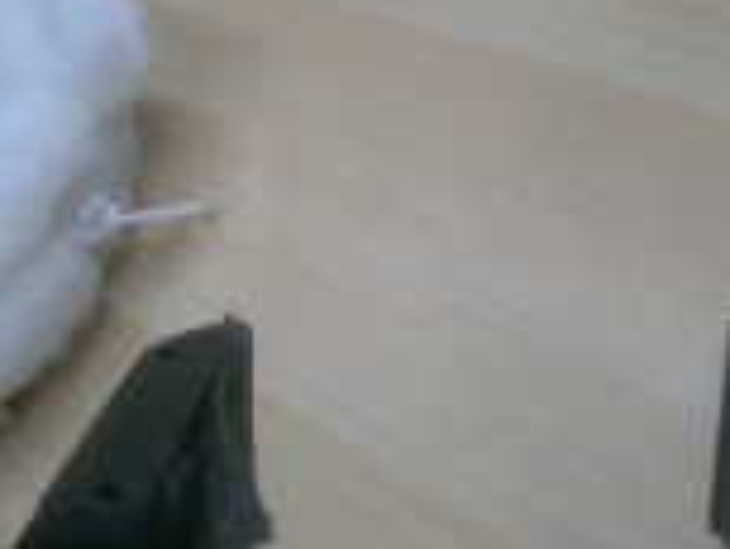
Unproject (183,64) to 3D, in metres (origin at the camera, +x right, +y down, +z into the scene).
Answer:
(-0.040, -0.046, 0.235)

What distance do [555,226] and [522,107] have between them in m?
0.027

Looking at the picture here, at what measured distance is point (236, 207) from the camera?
20.8 cm

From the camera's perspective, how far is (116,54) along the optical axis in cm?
21.2

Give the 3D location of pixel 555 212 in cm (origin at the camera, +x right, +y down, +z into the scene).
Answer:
(3.3, -1.0, 17.8)

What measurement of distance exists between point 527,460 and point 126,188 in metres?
0.106

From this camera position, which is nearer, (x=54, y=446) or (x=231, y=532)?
(x=231, y=532)

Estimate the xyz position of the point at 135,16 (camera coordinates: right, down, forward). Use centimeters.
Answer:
(-4.7, -5.3, 21.8)

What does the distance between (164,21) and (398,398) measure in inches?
4.69

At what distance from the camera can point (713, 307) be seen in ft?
0.521

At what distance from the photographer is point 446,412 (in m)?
0.167

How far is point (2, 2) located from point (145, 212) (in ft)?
0.183

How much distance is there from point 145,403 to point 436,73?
5.21 inches

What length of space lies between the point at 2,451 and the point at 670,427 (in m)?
0.126

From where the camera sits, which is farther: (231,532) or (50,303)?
(50,303)

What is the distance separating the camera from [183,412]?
83mm

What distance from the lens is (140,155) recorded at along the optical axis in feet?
0.740

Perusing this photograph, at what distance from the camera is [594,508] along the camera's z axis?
151mm

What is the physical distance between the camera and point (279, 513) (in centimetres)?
17.0

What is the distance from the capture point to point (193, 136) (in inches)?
8.77
